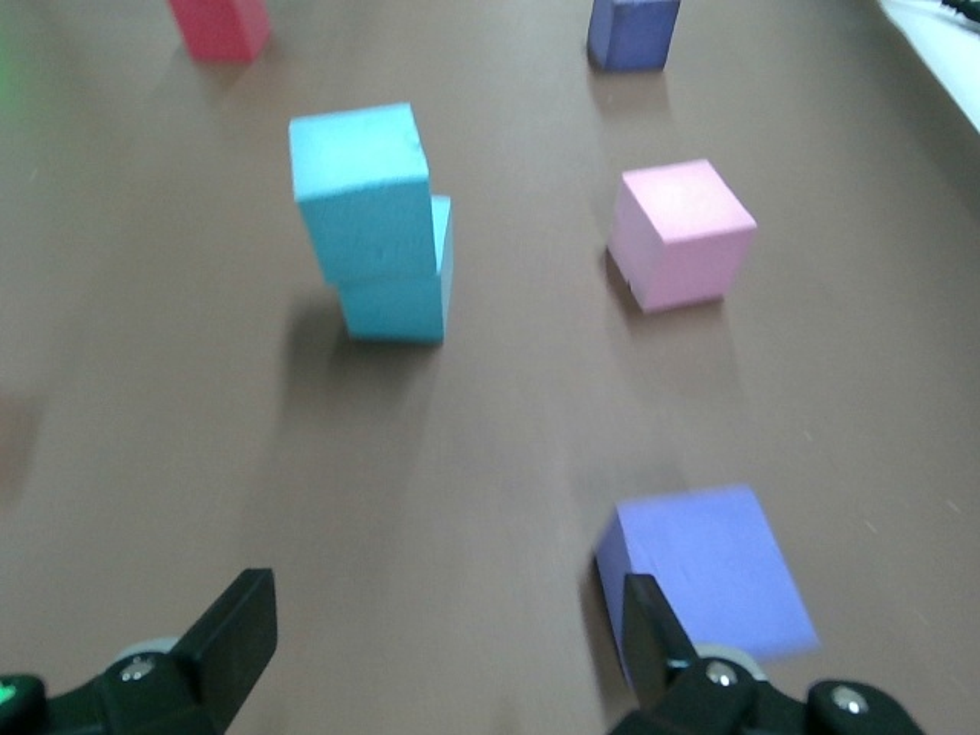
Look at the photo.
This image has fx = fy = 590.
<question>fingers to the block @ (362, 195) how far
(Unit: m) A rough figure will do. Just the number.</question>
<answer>0.18</answer>
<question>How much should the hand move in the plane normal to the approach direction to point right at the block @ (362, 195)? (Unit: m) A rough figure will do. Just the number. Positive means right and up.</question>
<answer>[-0.05, 0.13]</answer>
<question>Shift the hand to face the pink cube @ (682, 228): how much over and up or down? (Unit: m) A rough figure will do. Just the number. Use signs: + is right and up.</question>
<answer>[0.12, 0.12]</answer>
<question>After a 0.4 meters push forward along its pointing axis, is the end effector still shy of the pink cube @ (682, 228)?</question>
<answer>no</answer>
